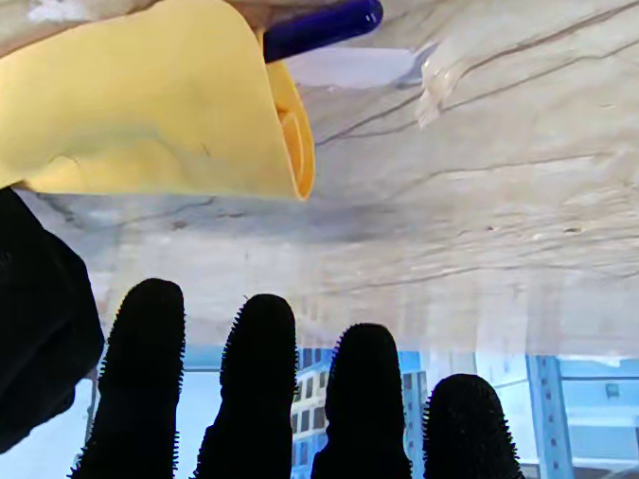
What is the distance between the camera and pixel (636, 191), in m? A rough figure will do.

0.18 m

Quick one: pixel (129, 101) nearer the lens than pixel (426, 383)? (yes/no)

yes

Can you tell if pixel (633, 432) is more than 0.2 m away from the camera? (yes/no)

yes

